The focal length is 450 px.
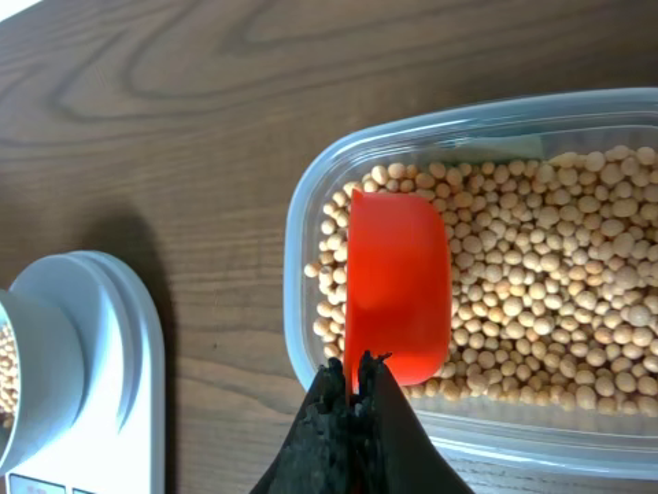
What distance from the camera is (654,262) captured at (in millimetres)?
147

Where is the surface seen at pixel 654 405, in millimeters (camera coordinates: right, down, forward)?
(105, 51, 140)

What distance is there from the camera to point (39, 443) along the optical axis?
258 mm

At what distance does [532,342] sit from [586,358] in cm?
1.9

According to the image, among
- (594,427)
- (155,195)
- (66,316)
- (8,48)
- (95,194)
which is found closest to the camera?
(594,427)

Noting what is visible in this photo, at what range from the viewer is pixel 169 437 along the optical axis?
0.983 feet

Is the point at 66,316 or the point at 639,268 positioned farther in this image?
the point at 66,316

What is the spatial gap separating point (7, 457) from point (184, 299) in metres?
0.124

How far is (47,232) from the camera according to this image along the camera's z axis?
0.380 meters

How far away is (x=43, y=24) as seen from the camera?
0.410 meters

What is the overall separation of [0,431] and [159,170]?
8.13 inches

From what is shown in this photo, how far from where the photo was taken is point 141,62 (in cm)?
34.3

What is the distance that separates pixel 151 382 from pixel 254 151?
160 mm

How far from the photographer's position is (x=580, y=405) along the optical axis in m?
0.152

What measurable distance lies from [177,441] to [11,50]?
401mm

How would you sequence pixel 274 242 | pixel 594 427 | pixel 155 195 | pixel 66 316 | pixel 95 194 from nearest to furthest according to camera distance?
pixel 594 427 → pixel 274 242 → pixel 66 316 → pixel 155 195 → pixel 95 194

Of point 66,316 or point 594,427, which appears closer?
point 594,427

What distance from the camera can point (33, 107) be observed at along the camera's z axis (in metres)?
0.405

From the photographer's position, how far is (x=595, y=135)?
0.484 ft

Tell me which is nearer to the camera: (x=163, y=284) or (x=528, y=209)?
(x=528, y=209)

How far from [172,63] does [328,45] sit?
0.130 meters

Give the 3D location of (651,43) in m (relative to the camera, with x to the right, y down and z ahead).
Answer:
(0.143, -0.090, 0.190)

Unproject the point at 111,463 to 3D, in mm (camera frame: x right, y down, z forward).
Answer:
(-141, 140, 291)
